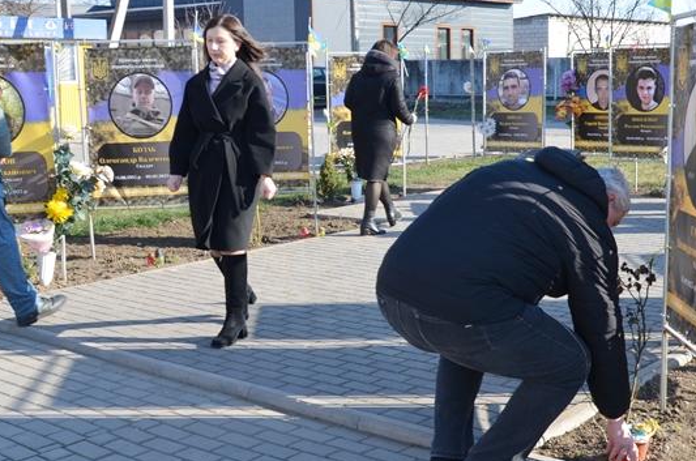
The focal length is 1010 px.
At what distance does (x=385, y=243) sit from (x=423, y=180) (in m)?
6.21

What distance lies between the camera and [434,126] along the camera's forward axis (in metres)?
34.0

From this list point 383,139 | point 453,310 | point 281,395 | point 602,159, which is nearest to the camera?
point 453,310

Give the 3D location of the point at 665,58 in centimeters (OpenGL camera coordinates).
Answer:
(461, 250, -1429)

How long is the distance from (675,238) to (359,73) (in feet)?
19.0

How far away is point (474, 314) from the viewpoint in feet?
12.3

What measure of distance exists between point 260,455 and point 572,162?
6.64 feet

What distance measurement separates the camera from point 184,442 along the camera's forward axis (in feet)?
16.3

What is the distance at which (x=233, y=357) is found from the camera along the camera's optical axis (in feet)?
20.6

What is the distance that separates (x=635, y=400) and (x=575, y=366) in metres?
1.55

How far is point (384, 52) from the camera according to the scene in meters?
10.1

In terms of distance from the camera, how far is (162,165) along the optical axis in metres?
11.0

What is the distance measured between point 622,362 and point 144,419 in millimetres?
2577

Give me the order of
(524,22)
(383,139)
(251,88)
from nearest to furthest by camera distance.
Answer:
1. (251,88)
2. (383,139)
3. (524,22)

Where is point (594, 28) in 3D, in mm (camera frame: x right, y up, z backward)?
(11882, 9758, -47676)

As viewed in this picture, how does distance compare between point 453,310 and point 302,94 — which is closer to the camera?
point 453,310

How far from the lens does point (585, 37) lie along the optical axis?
51.3 metres

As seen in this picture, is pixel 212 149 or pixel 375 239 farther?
pixel 375 239

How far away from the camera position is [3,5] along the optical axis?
134 feet

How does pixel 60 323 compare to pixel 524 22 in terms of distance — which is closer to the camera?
pixel 60 323

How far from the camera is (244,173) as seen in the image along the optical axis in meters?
6.45

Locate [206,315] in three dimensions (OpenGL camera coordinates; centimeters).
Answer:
(-100, -60, -742)

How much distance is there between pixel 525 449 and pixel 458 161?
1588 centimetres
